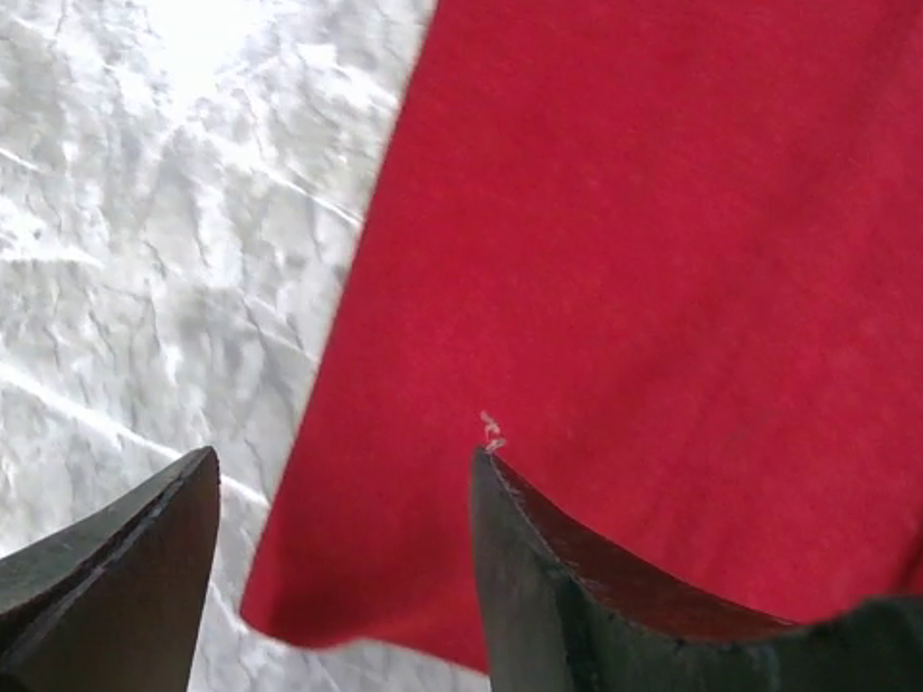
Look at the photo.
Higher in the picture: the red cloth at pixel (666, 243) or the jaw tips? the red cloth at pixel (666, 243)
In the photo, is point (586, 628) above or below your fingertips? below
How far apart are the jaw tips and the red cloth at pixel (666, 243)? 9.5cm
